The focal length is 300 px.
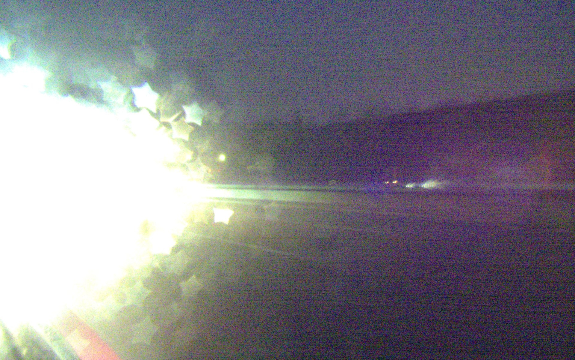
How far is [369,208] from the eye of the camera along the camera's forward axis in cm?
1435

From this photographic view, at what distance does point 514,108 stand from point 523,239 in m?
40.4

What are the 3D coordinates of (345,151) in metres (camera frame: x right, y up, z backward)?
(9.77, 4.11, -47.04)

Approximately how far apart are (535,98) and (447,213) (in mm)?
36898

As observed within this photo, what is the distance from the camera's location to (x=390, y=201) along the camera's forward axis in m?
13.8

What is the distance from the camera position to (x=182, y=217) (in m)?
12.6

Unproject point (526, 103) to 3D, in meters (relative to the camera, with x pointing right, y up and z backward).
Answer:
(30.69, 9.22, -37.64)

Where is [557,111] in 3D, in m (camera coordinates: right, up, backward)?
(30.42, 7.25, -33.17)

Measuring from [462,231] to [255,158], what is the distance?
60.2m

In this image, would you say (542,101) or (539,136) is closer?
(539,136)

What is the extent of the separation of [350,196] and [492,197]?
19.5 feet

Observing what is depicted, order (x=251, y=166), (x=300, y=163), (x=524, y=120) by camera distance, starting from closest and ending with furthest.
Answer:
(x=524, y=120), (x=300, y=163), (x=251, y=166)

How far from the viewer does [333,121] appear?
151 feet

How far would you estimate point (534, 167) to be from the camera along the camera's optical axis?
30.8 m

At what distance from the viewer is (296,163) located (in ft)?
188

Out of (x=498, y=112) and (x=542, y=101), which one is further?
(x=542, y=101)

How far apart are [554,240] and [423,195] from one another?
18.1 ft

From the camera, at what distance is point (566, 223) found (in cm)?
970

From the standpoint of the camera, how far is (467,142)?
121 feet

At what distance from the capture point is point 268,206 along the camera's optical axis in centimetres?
1850

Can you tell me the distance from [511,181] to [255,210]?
96.4 feet

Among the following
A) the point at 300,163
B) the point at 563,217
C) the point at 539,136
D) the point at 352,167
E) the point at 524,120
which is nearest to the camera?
the point at 563,217
